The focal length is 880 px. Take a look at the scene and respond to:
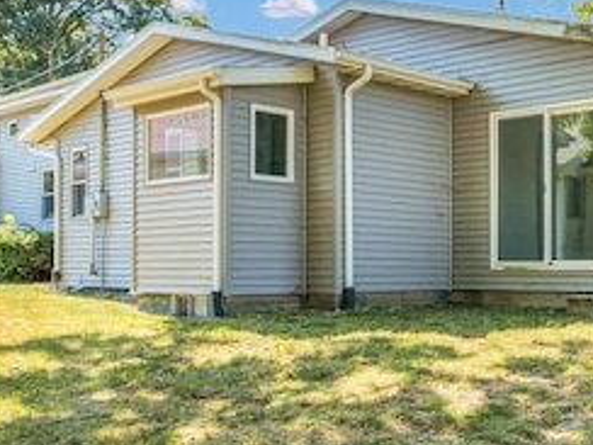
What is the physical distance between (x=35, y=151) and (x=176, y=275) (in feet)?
35.3

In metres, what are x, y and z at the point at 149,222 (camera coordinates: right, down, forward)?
(-1.72, 0.00, 10.89)

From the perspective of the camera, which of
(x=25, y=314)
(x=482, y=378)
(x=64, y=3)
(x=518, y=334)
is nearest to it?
(x=482, y=378)

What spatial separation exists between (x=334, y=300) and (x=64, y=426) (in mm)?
5105

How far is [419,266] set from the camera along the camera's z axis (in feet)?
34.8

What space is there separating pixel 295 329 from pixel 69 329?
84.2 inches

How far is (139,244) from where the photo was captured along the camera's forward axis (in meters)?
11.1

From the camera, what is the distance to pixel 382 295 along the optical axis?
10233mm

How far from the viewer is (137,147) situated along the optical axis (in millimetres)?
11192

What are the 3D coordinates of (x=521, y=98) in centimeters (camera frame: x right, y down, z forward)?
(266, -147, 1019)

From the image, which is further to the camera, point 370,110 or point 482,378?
point 370,110

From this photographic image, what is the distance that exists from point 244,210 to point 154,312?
5.25ft

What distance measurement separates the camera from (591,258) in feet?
31.6

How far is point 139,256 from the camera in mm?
11069

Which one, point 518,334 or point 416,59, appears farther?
point 416,59

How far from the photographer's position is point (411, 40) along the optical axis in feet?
37.7

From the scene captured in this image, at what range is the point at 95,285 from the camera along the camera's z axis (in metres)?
13.6

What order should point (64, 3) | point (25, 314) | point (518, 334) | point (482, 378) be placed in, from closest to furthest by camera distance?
1. point (482, 378)
2. point (518, 334)
3. point (25, 314)
4. point (64, 3)

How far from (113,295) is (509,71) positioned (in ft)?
20.5

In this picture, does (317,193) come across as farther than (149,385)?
Yes

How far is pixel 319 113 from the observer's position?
10.2 metres

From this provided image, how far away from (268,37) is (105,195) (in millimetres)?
3546

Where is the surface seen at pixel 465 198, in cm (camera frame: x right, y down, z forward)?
(211, -30, 1085)
